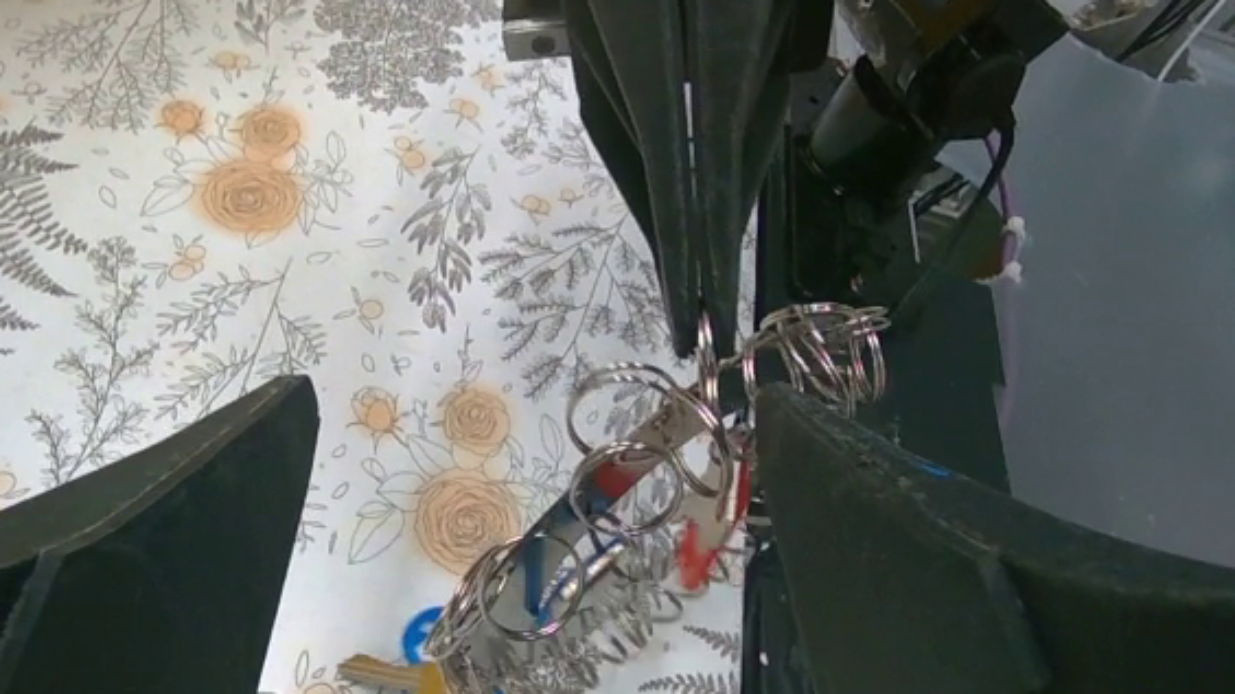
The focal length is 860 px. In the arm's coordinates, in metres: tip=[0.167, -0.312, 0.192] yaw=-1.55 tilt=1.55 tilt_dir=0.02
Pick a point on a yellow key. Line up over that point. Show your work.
Yellow key: at (423, 679)
Where the gripper would land: (417, 661)
Error right in the picture ~ 0.001 m
Error up in the picture ~ -0.008 m
Picture right, in the arm's axes = (cos(yaw), sin(yaw)) = (cos(-1.55), sin(-1.55)) = (0.021, -1.000)
Picture up, in the arm's axes = (-sin(yaw), cos(yaw)) = (1.000, 0.021)
Move = error right * picture right + error up * picture up = 0.001 * (0.021, -1.000) + (-0.008) * (1.000, 0.021) = (-0.008, -0.001) m
Goal = tip + move = (0.167, -0.312) + (-0.008, -0.001) = (0.159, -0.313) m
Distance to move = sqrt((-0.008)**2 + (-0.001)**2) = 0.008 m
Lined up to begin with (within 0.02 m)? 0.008 < 0.02, so yes
